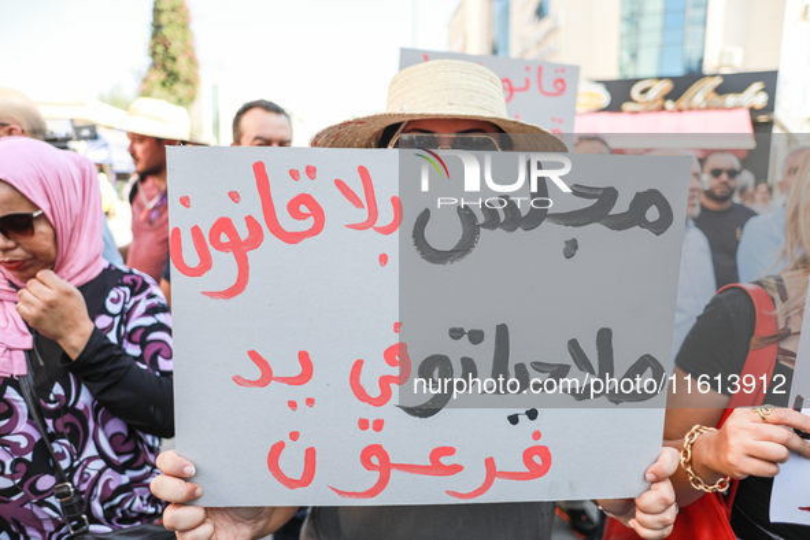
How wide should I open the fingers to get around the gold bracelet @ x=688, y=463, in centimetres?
7.3 cm

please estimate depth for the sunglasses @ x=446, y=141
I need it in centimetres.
75.8 cm

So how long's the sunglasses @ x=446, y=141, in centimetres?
14.9 cm

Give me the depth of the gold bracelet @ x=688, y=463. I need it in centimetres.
64.9 cm

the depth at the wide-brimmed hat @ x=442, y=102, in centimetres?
79.4 cm

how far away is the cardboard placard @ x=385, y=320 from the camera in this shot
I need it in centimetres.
59.6 cm

